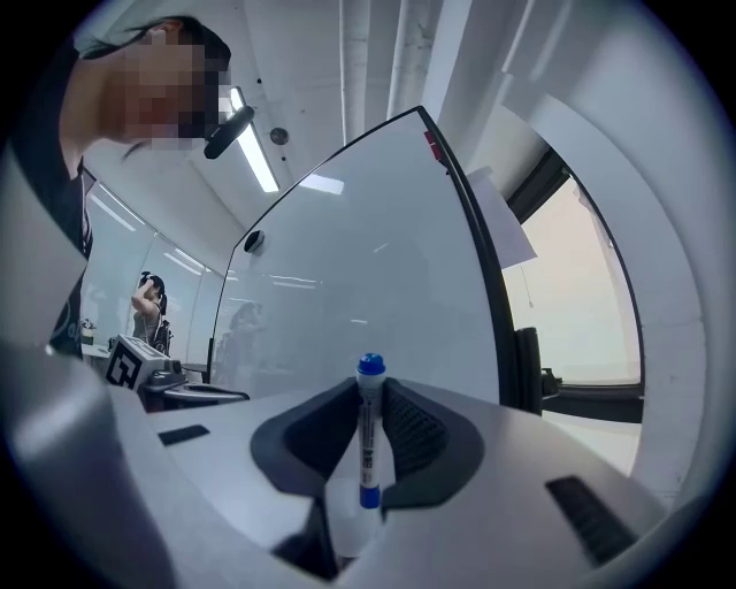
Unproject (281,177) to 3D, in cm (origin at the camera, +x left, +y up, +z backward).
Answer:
(134.2, 176.2, -217.8)

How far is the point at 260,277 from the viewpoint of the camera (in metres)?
0.506

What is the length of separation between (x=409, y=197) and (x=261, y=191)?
313.4 cm

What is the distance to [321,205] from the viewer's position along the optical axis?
409 mm

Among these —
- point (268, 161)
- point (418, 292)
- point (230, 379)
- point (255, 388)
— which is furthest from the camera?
point (268, 161)

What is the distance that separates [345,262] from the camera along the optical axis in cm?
29.7

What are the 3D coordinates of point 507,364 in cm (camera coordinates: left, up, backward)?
(-13.4, -6.8, -13.4)

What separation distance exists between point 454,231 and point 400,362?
0.585ft

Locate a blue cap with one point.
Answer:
[369,497]

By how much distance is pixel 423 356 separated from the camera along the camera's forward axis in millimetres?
185

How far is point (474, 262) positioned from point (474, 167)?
69.7 centimetres

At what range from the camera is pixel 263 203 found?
2.548 metres

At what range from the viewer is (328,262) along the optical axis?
0.323m

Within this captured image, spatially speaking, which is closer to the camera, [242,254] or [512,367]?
[512,367]

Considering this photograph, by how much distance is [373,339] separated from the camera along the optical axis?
22.7cm

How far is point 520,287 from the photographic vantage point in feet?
2.173

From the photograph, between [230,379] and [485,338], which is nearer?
[485,338]

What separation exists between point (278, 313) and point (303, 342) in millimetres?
126
